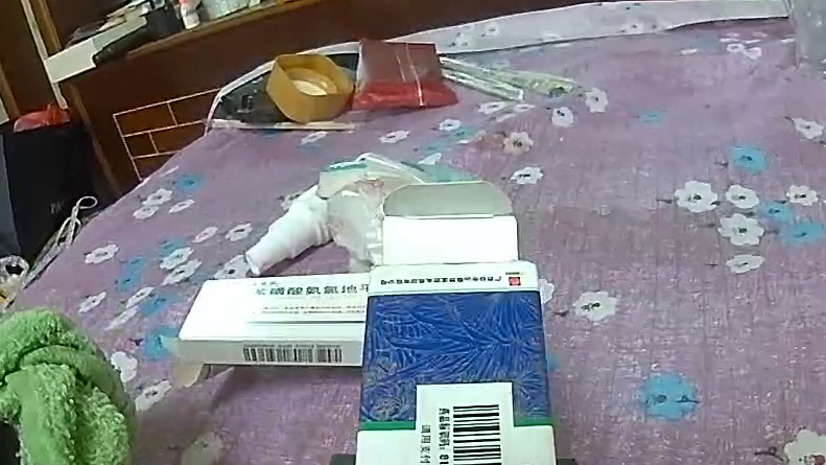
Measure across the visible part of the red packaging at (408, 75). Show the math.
Actual span ≈ 7.5 cm
Edges: (357, 75), (441, 75)
Span in the image = 441 − 357 = 84 px
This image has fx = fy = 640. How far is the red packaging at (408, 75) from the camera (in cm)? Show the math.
Depth = focal length × actual span ÷ span in the image = 640 × 7.5 ÷ 84 = 57.1 cm
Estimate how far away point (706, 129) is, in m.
0.378
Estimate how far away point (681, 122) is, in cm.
39.4
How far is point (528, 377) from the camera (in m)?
0.113
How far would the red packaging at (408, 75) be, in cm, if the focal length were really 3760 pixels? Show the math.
Depth = focal length × actual span ÷ span in the image = 3760 × 7.5 ÷ 84 = 335.7 cm
